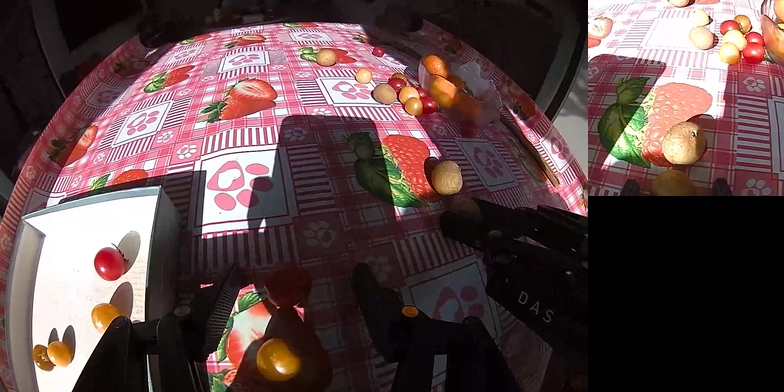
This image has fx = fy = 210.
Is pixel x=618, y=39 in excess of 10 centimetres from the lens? Yes.
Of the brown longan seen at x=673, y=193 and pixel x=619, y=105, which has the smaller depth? The brown longan seen at x=673, y=193, by the look of it.
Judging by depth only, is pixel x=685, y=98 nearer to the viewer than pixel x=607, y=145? No.
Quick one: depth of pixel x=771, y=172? Maybe 13 centimetres.
